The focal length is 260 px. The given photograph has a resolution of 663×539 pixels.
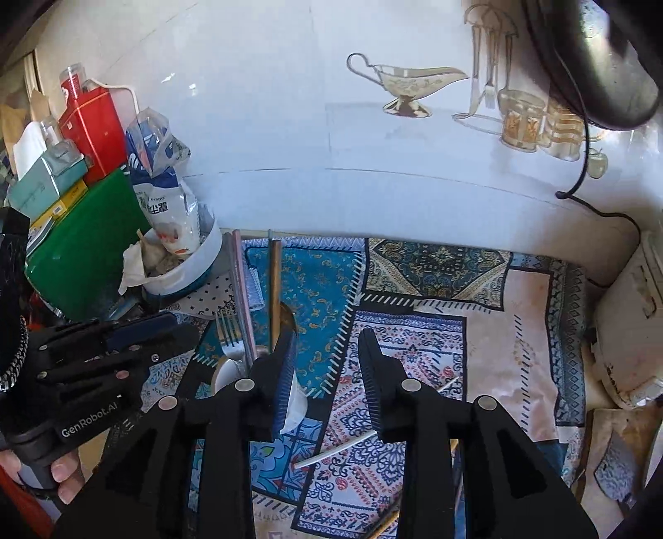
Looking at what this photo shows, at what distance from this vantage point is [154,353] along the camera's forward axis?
0.376ft

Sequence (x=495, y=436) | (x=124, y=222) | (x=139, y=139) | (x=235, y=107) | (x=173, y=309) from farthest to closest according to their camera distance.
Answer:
1. (x=124, y=222)
2. (x=173, y=309)
3. (x=235, y=107)
4. (x=139, y=139)
5. (x=495, y=436)

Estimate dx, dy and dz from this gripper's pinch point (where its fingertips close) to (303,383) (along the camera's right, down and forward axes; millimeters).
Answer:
(-28, 108, 186)

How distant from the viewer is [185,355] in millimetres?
357

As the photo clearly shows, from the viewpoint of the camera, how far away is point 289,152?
12.86 inches

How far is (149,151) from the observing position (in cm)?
23.8

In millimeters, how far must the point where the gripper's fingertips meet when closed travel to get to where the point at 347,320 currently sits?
245

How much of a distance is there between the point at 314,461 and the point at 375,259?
0.31 metres

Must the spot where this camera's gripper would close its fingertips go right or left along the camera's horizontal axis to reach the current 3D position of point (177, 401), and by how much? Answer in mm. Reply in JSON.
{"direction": "left", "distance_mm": 46}

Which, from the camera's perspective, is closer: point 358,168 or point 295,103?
point 295,103

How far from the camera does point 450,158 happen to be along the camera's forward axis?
0.26 meters

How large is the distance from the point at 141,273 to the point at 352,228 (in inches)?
13.91

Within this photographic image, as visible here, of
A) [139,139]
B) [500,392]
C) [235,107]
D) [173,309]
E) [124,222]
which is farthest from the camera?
[124,222]

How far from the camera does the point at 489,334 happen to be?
315mm

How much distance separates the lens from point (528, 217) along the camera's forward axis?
274 mm

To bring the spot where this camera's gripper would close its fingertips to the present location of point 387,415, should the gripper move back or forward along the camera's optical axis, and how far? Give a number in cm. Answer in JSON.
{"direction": "back", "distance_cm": 6.1}

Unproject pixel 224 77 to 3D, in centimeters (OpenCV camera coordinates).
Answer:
(-13.4, -26.4, 24.9)

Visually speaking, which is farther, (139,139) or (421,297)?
(421,297)

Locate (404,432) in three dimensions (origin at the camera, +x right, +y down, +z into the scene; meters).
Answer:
(0.024, 0.048, 0.064)

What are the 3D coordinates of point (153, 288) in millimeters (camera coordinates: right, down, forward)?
(-279, 24, 351)

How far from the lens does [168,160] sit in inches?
10.94

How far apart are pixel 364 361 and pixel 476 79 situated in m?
0.30

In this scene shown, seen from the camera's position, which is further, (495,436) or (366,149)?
(366,149)

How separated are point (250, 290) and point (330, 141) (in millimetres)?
252

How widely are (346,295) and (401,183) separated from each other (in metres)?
0.19

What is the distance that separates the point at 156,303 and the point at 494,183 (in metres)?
0.54

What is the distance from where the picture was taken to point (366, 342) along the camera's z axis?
108 millimetres
